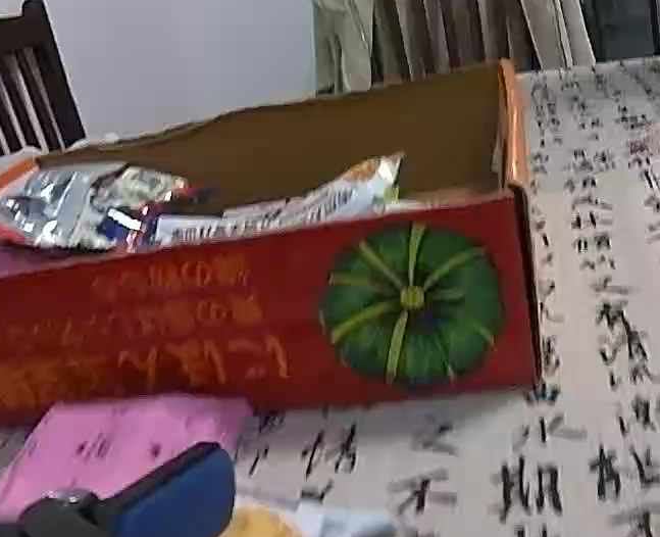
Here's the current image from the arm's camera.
Let me check the distance from the red cardboard box at (174, 332) to the surface at (96, 55).
A) 146 cm B) 316 cm
A

what is distance of the surface at (298, 244) to the camera
A) 64 cm B) 39 cm C) 23 cm
C

How far is the surface at (113, 350) from where the picture was taken?
A) 16 cm B) 10 cm C) 27 cm
C

what depth is the pink packet at (113, 442) at
A) 46 cm B) 12 cm C) 24 cm D) 88 cm
C

Is the separation between the red cardboard box at (174, 332) and the camera under 10 cm?
A) No B) Yes
A

